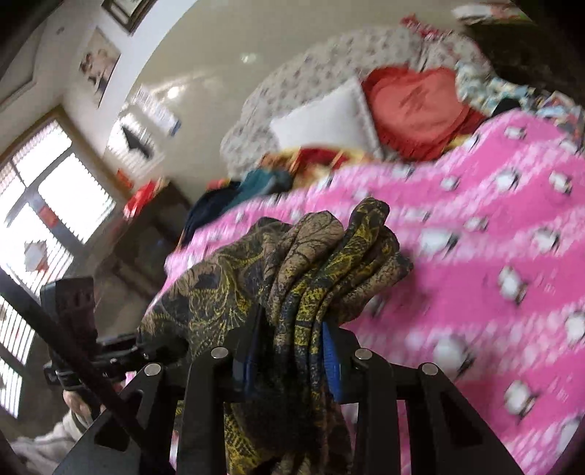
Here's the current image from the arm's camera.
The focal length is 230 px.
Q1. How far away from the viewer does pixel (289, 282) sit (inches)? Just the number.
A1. 4.6

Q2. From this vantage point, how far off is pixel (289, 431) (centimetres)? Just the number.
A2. 8.1

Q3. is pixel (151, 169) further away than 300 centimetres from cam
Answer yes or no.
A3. No

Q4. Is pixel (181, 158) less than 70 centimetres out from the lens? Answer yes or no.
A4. No

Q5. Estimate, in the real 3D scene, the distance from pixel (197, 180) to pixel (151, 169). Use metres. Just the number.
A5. 0.594

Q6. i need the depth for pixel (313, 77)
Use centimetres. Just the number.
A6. 67.7

